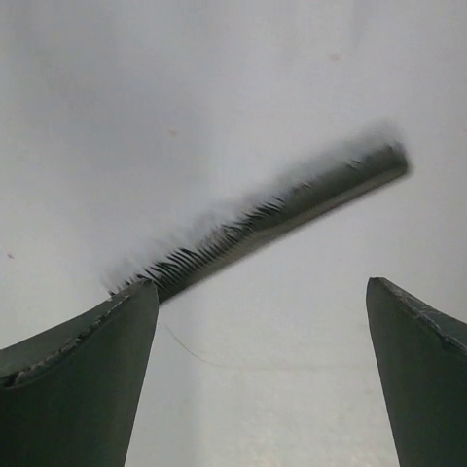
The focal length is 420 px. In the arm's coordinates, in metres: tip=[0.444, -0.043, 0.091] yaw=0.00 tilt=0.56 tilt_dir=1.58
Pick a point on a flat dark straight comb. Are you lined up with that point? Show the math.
Flat dark straight comb: pixel (269, 219)
Where the gripper would land: (263, 225)
Gap right in the picture ≈ 0.003 m
Gap up in the picture ≈ 0.003 m
Picture right, in the arm's axes = (cos(yaw), sin(yaw)) = (cos(0.00), sin(0.00)) = (1.000, 0.000)
Picture up, in the arm's axes = (-sin(yaw), cos(yaw)) = (0.000, 1.000)
Move = gap right × picture right + gap up × picture up = 0.003 × (1.000, 0.000) + 0.003 × (0.000, 1.000) = (0.003, 0.003) m
New position = tip + move = (0.444, -0.043) + (0.003, 0.003) = (0.447, -0.040) m
Distance to move = √(0.003² + 0.003²) = 0.004 m
Lined up (within 0.02 m)? 0.004 < 0.02, so yes
